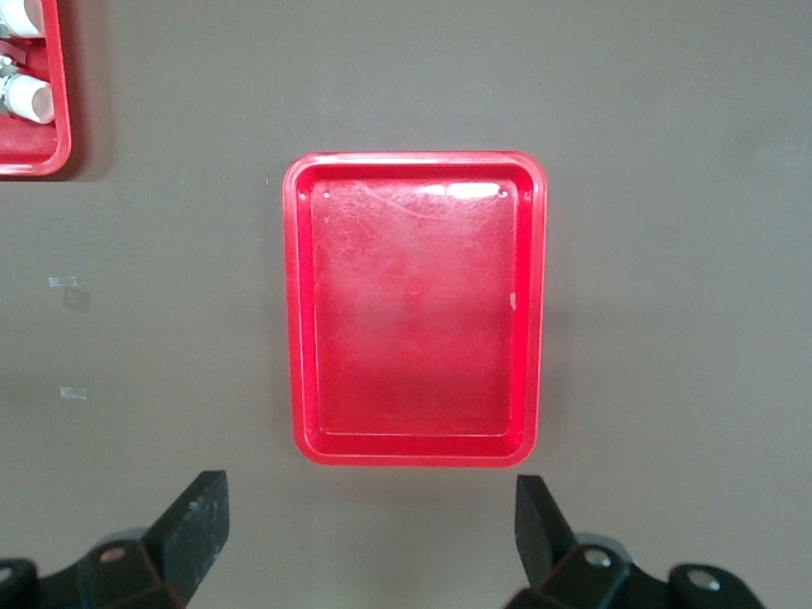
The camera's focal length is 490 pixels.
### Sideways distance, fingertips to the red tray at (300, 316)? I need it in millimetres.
101 mm left

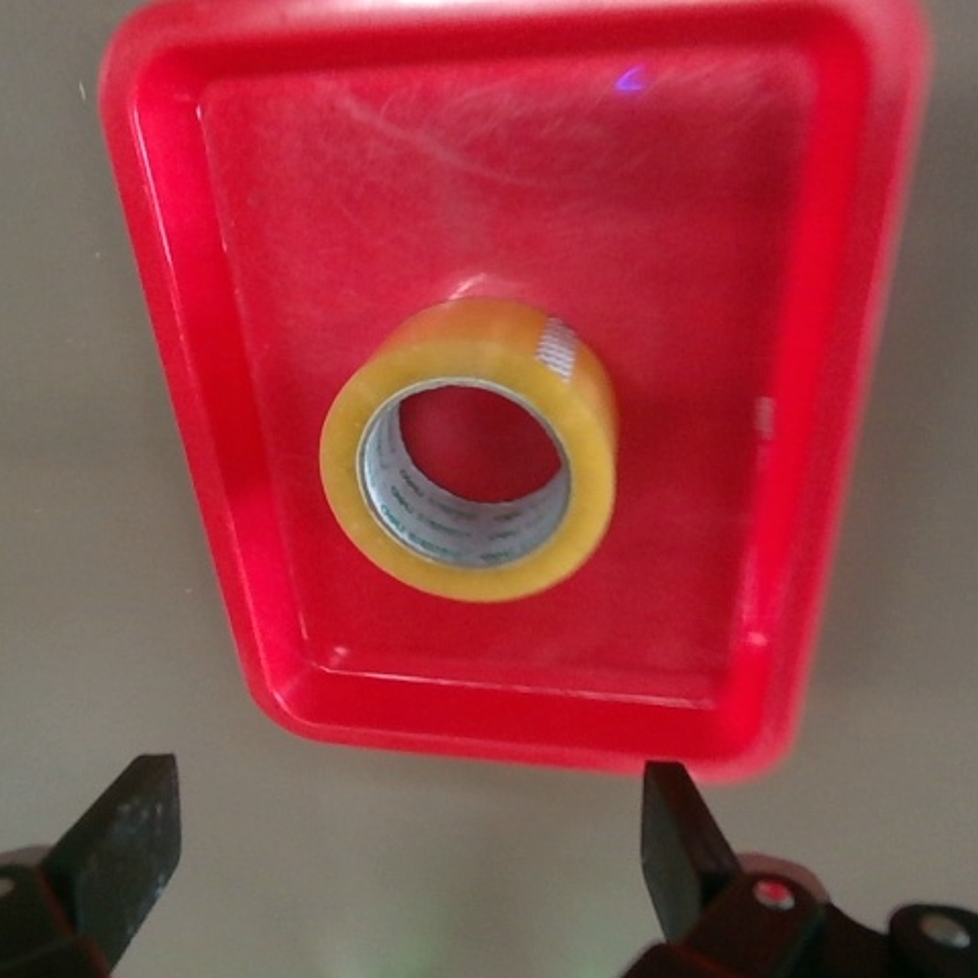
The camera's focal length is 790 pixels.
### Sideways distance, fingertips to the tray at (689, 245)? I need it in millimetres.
92 mm right

